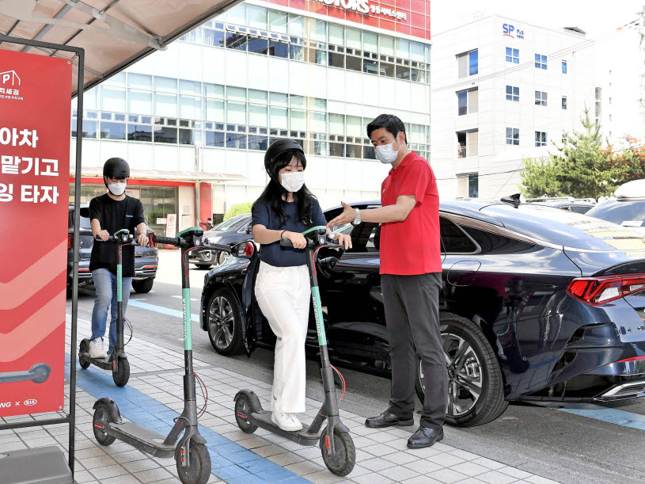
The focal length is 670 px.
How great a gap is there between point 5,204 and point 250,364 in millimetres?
3749

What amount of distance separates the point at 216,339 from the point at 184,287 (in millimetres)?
3501

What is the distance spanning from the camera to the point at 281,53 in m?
34.3

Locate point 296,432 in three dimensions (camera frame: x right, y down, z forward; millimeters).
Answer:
(-155, 1124, 3964)

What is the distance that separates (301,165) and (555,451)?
93.3 inches

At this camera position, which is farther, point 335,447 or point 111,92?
point 111,92

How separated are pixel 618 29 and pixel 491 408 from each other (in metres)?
73.4

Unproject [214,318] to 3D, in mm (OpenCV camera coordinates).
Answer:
(-1163, 829, 7205)

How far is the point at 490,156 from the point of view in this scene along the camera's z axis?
59115 millimetres

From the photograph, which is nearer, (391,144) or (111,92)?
(391,144)

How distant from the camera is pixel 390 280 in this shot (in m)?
4.52

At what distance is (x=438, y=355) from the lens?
429cm

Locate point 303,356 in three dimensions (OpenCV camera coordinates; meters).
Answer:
(-0.12, 0.69, 4.04)

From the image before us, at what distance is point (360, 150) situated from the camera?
3762 cm

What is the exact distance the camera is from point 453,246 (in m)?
4.88

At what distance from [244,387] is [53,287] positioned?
2.65m

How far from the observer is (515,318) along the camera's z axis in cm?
423

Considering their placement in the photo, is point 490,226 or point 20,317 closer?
point 20,317

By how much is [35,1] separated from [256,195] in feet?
98.7

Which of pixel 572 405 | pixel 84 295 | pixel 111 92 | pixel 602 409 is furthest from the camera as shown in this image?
pixel 111 92

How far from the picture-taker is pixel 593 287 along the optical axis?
4003 millimetres

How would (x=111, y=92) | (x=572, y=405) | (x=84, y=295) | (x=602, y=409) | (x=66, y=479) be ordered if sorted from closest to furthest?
(x=66, y=479)
(x=572, y=405)
(x=602, y=409)
(x=84, y=295)
(x=111, y=92)

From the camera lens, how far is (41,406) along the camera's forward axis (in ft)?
11.4
